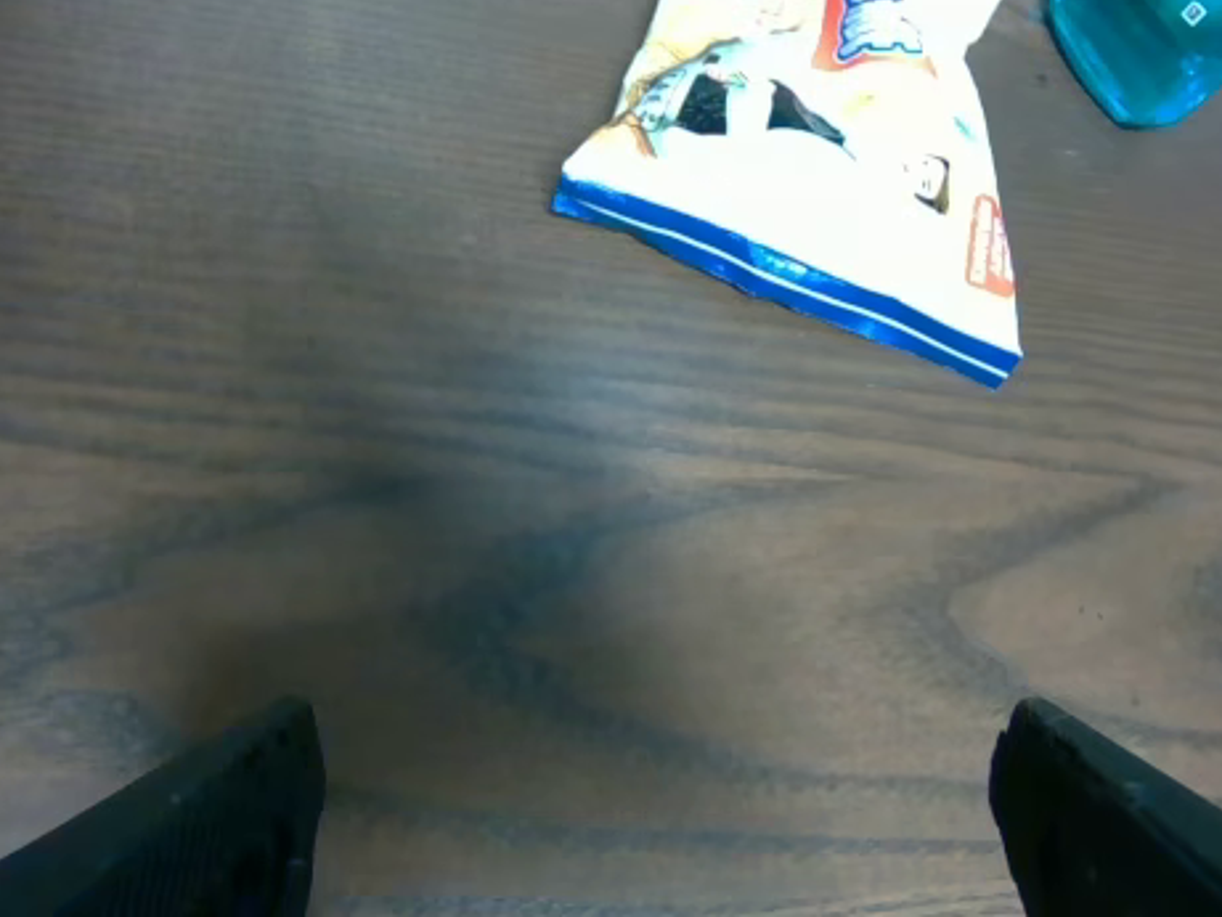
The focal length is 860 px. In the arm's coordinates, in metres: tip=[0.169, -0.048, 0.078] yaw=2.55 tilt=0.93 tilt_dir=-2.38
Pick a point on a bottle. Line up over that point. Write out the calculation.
Bottle: pixel (1151, 19)
Where the gripper would land: (518, 792)
Offset right in the picture ≈ 0.200 m
Offset up in the picture ≈ 0.258 m
Picture right, in the arm's axes = (cos(yaw), sin(yaw)) = (cos(2.55), sin(2.55)) = (-0.830, 0.558)
Picture up, in the arm's axes = (-sin(yaw), cos(yaw)) = (-0.558, -0.830)
Move = offset right * picture right + offset up * picture up = 0.200 * (-0.830, 0.558) + 0.258 * (-0.558, -0.830) = (-0.310, -0.103) m
Target = tip + move = (0.169, -0.048) + (-0.310, -0.103) = (-0.141, -0.151) m
Distance to move = sqrt((-0.310)^2 + (-0.103)^2) = 0.327 m
Lined up already (within 0.02 m)? 0.327 >= 0.02, so no
